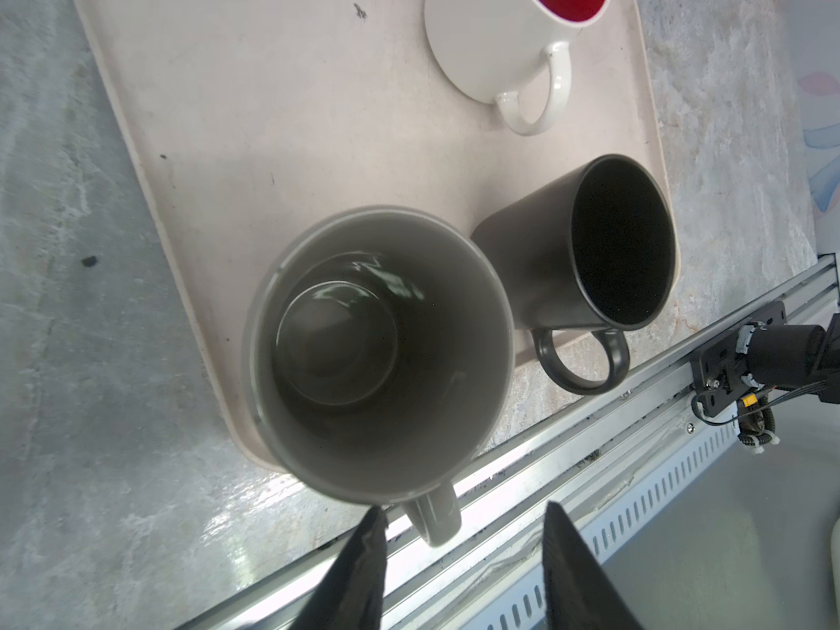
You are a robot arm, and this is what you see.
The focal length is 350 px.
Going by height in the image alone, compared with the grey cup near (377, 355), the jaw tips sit lower.
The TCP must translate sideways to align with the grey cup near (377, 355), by 44 mm to the left.
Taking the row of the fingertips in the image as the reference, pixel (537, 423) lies above it.
